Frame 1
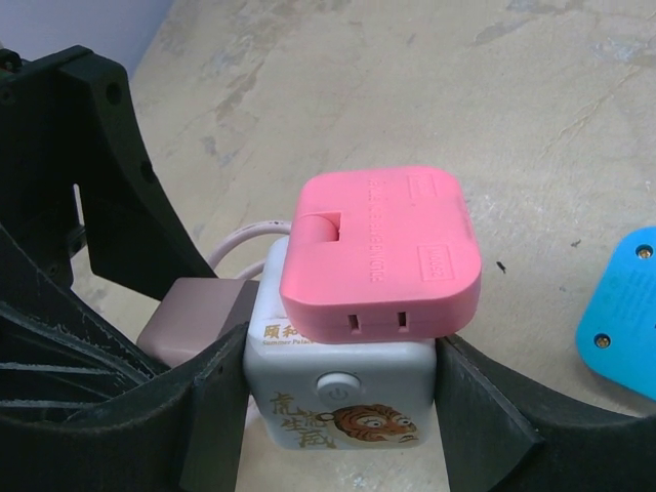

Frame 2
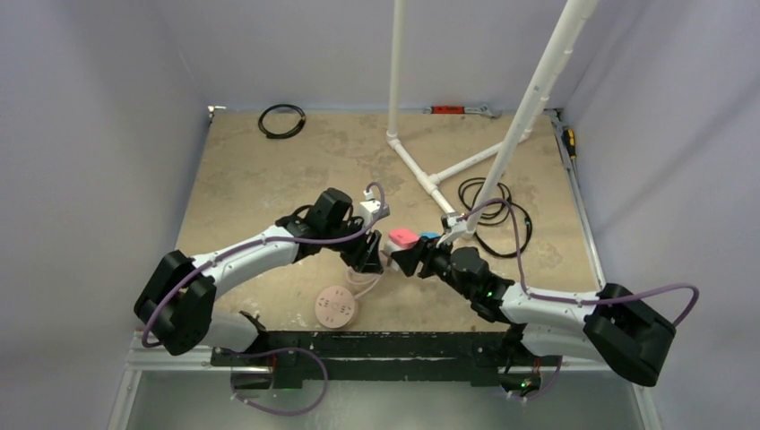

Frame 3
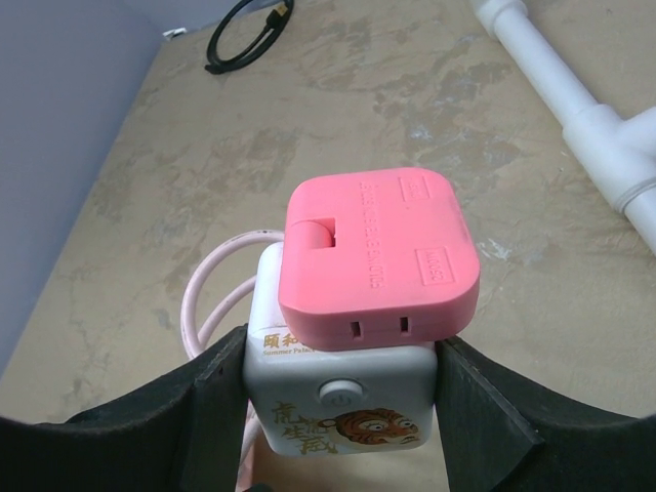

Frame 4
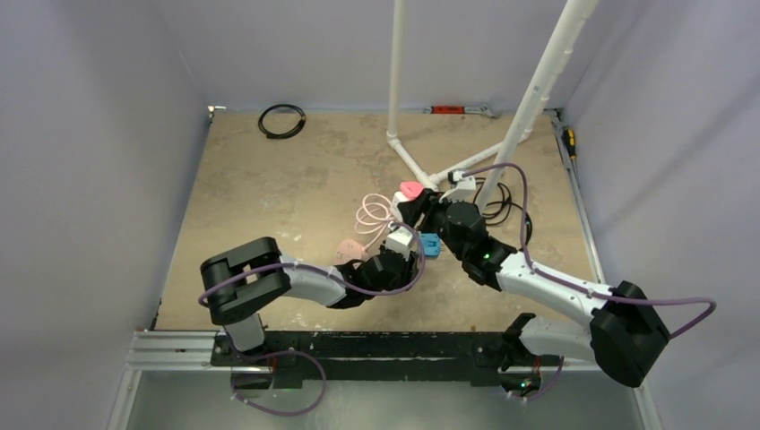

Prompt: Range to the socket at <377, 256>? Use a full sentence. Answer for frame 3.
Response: The camera's distance to the socket at <377, 256> comes out to 121 millimetres.

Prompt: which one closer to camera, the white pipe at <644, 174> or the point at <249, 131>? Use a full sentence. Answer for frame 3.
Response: Of the white pipe at <644, 174> and the point at <249, 131>, the one in front from the camera's view is the white pipe at <644, 174>.

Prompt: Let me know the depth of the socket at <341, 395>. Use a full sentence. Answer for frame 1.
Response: Measured from the camera, the socket at <341, 395> is 126 millimetres away.

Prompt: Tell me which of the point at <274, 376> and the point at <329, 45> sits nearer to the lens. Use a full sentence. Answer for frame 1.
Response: Comparing the point at <274, 376> with the point at <329, 45>, the nearer to the camera is the point at <274, 376>.

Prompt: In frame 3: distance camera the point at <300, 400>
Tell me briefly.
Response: The point at <300, 400> is at a depth of 129 millimetres.

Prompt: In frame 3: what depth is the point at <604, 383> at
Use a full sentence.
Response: Measured from the camera, the point at <604, 383> is 239 millimetres away.

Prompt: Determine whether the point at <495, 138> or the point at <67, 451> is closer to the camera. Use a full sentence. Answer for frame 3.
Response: Comparing the point at <495, 138> with the point at <67, 451>, the nearer to the camera is the point at <67, 451>.

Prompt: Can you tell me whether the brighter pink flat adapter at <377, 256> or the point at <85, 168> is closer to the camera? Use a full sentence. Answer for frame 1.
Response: The nearer to the camera, of the brighter pink flat adapter at <377, 256> and the point at <85, 168>, is the brighter pink flat adapter at <377, 256>.

